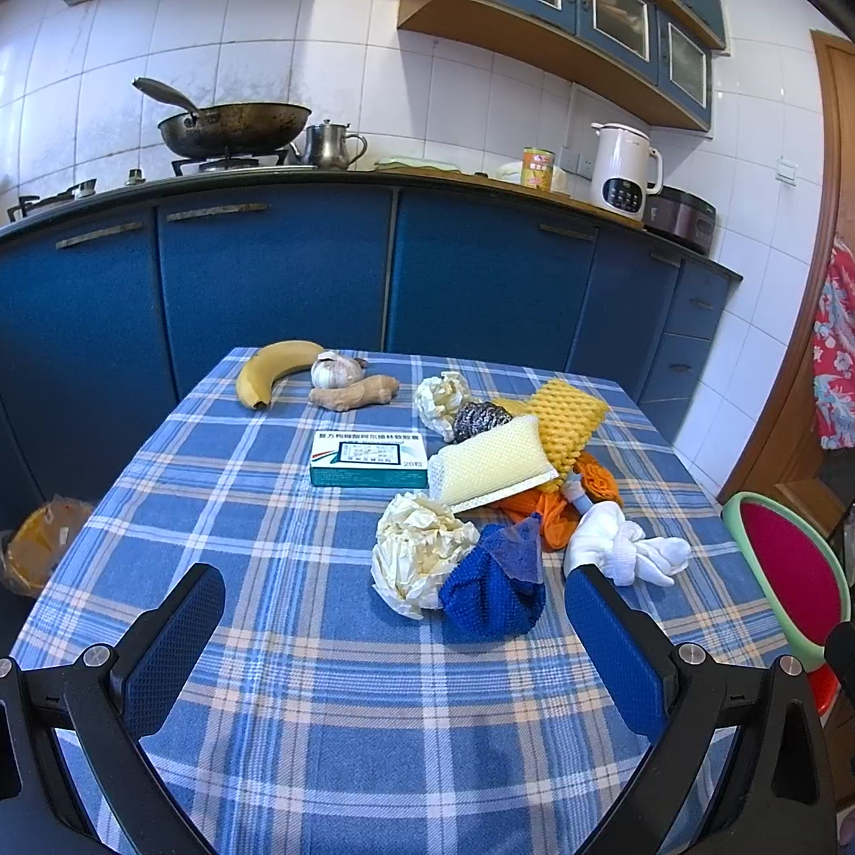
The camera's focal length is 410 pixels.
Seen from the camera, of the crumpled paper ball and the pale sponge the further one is the pale sponge.
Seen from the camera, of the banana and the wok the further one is the wok.
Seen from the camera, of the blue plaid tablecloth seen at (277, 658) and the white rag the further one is the white rag.
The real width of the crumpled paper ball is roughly 0.05 m.
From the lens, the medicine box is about 0.31 m away.
